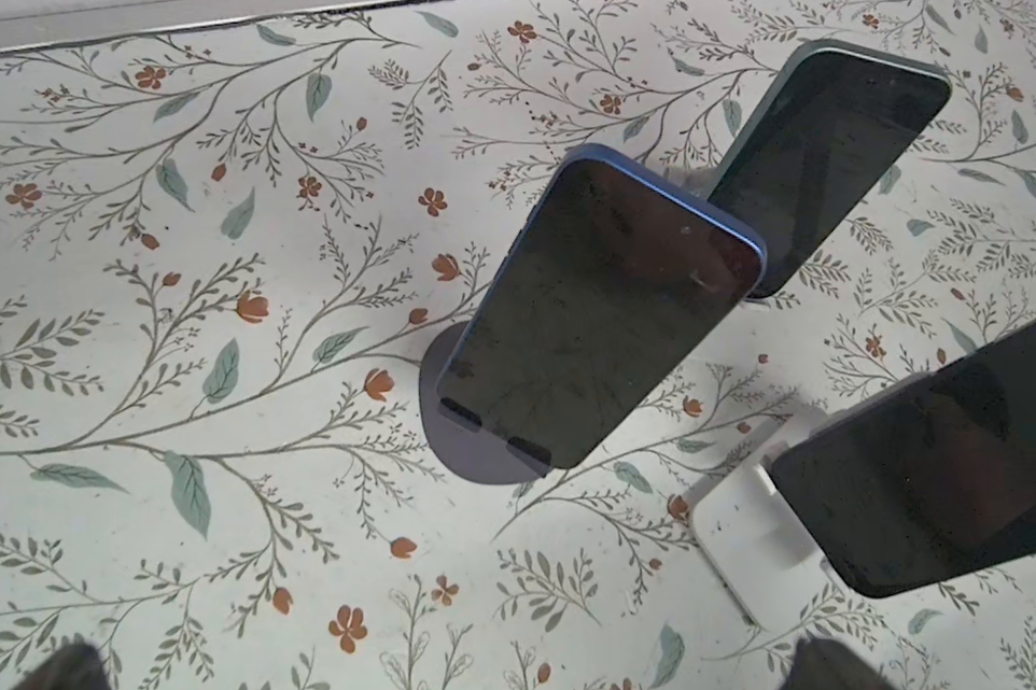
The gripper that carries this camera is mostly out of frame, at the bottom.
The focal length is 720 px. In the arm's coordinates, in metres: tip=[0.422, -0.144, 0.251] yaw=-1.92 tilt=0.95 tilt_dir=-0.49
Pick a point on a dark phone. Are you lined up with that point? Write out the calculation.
Dark phone: at (848, 108)
Going straight down, the gripper lands at: (345, 677)
Gap right in the image ~ 0.193 m
Gap up in the image ~ 0.200 m
Image right, in the arm's axes = (cos(yaw), sin(yaw)) = (cos(-1.92), sin(-1.92)) = (-0.342, -0.940)
Image up, in the arm's axes = (-sin(yaw), cos(yaw)) = (0.940, -0.342)
Move = gap right * image right + gap up * image up = 0.193 * (-0.342, -0.940) + 0.200 * (0.940, -0.342) = (0.122, -0.250) m
Goal = tip + move = (0.422, -0.144) + (0.122, -0.250) = (0.544, -0.394) m
Length of the move = sqrt(0.122**2 + (-0.250)**2) = 0.278 m
Lined up (within 0.02 m)? 0.278 >= 0.02, so no
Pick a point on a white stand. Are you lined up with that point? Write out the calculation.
White stand: at (769, 561)
Going straight down, the gripper lands at: (345, 677)
Gap right in the image ~ 0.208 m
Gap up in the image ~ 0.045 m
Image right, in the arm's axes = (cos(yaw), sin(yaw)) = (cos(-1.92), sin(-1.92)) = (-0.342, -0.940)
Image up, in the arm's axes = (-sin(yaw), cos(yaw)) = (0.940, -0.342)
Move = gap right * image right + gap up * image up = 0.208 * (-0.342, -0.940) + 0.045 * (0.940, -0.342) = (-0.029, -0.211) m
Goal = tip + move = (0.422, -0.144) + (-0.029, -0.211) = (0.393, -0.355) m
Length of the move = sqrt((-0.029)**2 + (-0.211)**2) = 0.213 m
Lined up (within 0.02 m)? 0.213 >= 0.02, so no
